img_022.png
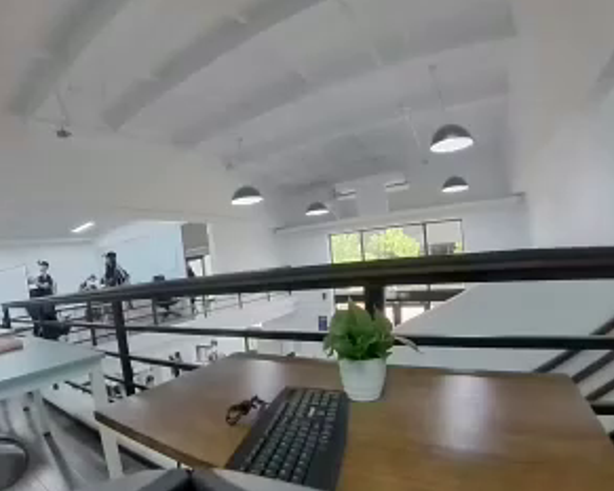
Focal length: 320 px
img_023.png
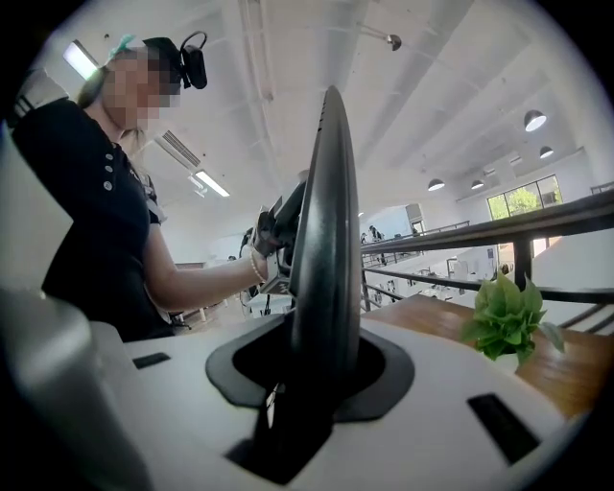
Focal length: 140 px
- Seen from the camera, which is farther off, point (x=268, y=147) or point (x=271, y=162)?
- Of point (x=268, y=147) and point (x=271, y=162), the more remote from the camera is point (x=271, y=162).
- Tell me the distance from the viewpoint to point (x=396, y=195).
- Point (x=396, y=195) lies at roughly 14.8 feet from the camera.
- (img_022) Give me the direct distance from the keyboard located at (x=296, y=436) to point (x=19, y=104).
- Between the keyboard located at (x=296, y=436) and point (x=19, y=104), the distance is 14.9 feet.
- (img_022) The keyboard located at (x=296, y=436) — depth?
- From the lens, the keyboard located at (x=296, y=436) is about 1.5 feet away.
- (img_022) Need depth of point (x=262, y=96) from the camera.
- The camera's distance to point (x=262, y=96) comes out to 14.8 feet.
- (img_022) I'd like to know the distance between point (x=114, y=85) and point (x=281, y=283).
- Point (x=281, y=283) lies at a distance from point (x=114, y=85) of about 12.3 feet.
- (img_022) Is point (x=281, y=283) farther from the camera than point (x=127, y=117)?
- No
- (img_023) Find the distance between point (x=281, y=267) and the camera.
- The scene depth at point (x=281, y=267) is 0.6 feet.
